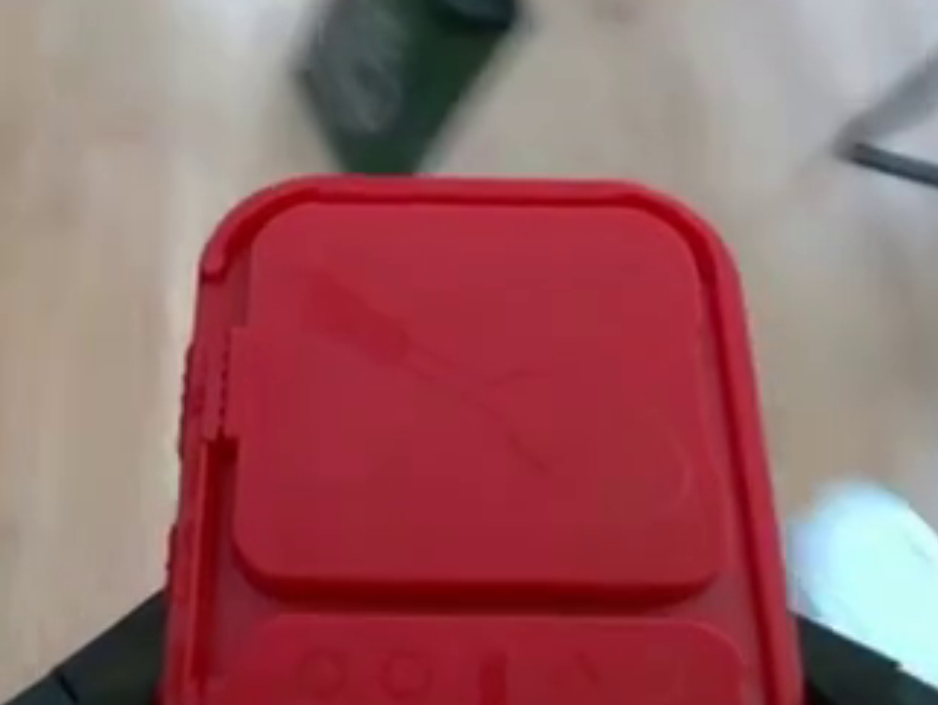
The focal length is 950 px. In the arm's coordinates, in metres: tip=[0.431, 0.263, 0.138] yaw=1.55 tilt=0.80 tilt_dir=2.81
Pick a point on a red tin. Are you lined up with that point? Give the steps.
Red tin: at (477, 560)
Spot straight below the gripper: (452, 593)
Error right in the picture ≈ -0.013 m, ignoring height (the point only appears right of the landing spot because of the viewpoint)
Error up in the picture ≈ -0.006 m, ignoring height (the point only appears above the landing spot because of the viewpoint)
Picture right, in the arm's axes = (cos(yaw), sin(yaw)) = (cos(1.55), sin(1.55)) = (0.021, 1.000)
Picture up, in the arm's axes = (-sin(yaw), cos(yaw)) = (-1.000, 0.021)
Move = error right × picture right + error up × picture up = -0.013 × (0.021, 1.000) + (-0.006) × (-1.000, 0.021) = (0.006, -0.013) m
Target = tip + move = (0.431, 0.263) + (0.006, -0.013) = (0.437, 0.250) m
Length of the move = √(0.006² + (-0.013)²) = 0.014 m
Lined up (within 0.02 m)? 0.014 < 0.02, so yes
